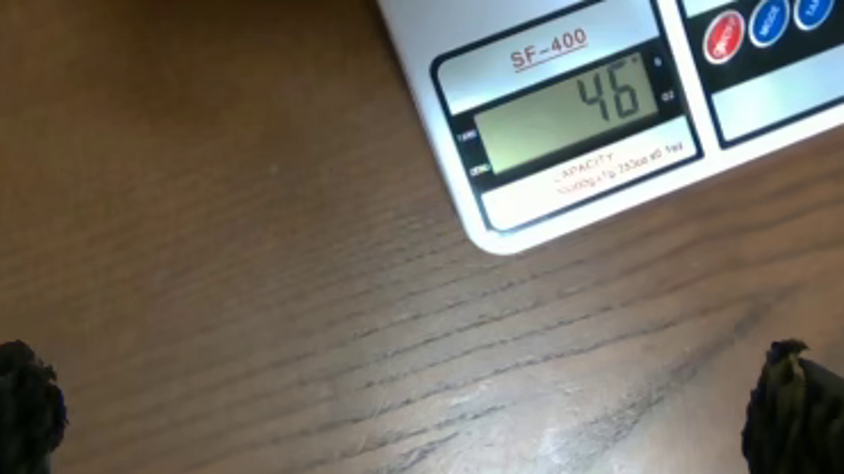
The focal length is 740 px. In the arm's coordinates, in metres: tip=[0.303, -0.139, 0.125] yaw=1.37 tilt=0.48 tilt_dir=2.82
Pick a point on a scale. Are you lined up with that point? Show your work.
Scale: pixel (651, 1)
Going straight down, the gripper lands at: (382, 255)
Error right in the image: about 0.075 m
Error up in the image: about 0.077 m
Image right, in the arm's axes = (cos(yaw), sin(yaw)) = (cos(1.37), sin(1.37)) = (0.199, 0.980)
Image up, in the arm's axes = (-sin(yaw), cos(yaw)) = (-0.980, 0.199)
Move = error right * image right + error up * image up = 0.075 * (0.199, 0.980) + 0.077 * (-0.980, 0.199) = (-0.061, 0.089) m
Target = tip + move = (0.303, -0.139) + (-0.061, 0.089) = (0.242, -0.050) m
Length of the move = sqrt((-0.061)^2 + 0.089^2) = 0.108 m
Lined up (within 0.02 m)? 0.108 >= 0.02, so no
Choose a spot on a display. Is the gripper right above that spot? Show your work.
Display: pixel (591, 103)
Going straight down, the gripper lands at: (382, 255)
Error right in the image: about 0.059 m
Error up in the image: about 0.047 m
Image right, in the arm's axes = (cos(yaw), sin(yaw)) = (cos(1.37), sin(1.37)) = (0.199, 0.980)
Image up, in the arm's axes = (-sin(yaw), cos(yaw)) = (-0.980, 0.199)
Move = error right * image right + error up * image up = 0.059 * (0.199, 0.980) + 0.047 * (-0.980, 0.199) = (-0.034, 0.067) m
Target = tip + move = (0.303, -0.139) + (-0.034, 0.067) = (0.269, -0.072) m
Length of the move = sqrt((-0.034)^2 + 0.067^2) = 0.075 m
Lined up (within 0.02 m)? 0.075 >= 0.02, so no
